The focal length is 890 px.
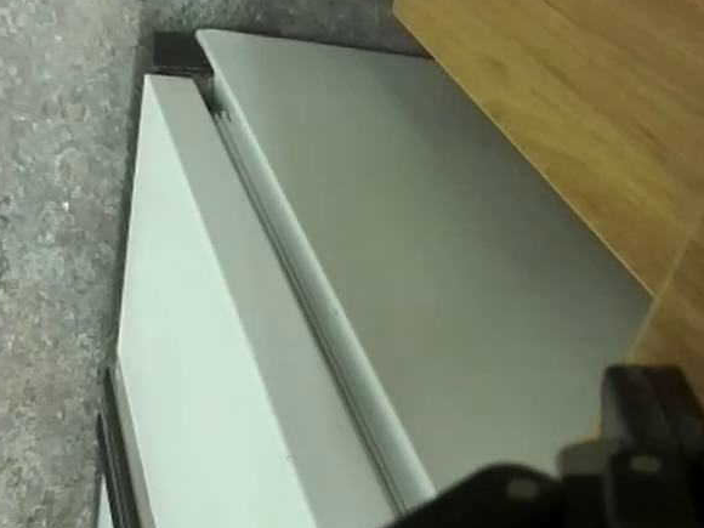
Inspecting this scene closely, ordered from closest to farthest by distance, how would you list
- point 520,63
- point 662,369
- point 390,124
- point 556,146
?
point 662,369, point 556,146, point 520,63, point 390,124

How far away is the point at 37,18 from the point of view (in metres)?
0.818

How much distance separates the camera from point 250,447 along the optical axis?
45.9cm

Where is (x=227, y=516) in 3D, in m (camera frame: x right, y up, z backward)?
(-0.068, -0.140, -0.500)

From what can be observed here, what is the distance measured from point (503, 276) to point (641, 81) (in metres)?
0.156

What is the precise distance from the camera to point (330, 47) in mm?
850

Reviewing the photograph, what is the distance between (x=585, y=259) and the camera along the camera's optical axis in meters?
0.591

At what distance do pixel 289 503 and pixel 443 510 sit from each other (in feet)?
0.987

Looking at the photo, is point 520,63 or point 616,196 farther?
point 520,63

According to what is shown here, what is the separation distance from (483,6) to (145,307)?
355 mm

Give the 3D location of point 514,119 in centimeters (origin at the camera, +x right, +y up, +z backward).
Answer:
(10.5, 9.3, -57.1)

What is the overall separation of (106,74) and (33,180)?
0.126m

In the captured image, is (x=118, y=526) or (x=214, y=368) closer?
(x=214, y=368)

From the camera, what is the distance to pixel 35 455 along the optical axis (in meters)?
1.079

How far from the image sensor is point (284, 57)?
0.805 metres

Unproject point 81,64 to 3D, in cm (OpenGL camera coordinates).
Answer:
(-23.7, 17.7, -84.8)

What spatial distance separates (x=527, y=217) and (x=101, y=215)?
0.482m

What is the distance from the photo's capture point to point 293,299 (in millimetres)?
505

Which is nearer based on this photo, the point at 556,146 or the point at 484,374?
the point at 484,374

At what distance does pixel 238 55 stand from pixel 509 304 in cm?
37.5

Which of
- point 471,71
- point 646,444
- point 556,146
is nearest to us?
point 646,444

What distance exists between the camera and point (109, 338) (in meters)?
1.018

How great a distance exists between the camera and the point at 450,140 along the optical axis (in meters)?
0.719
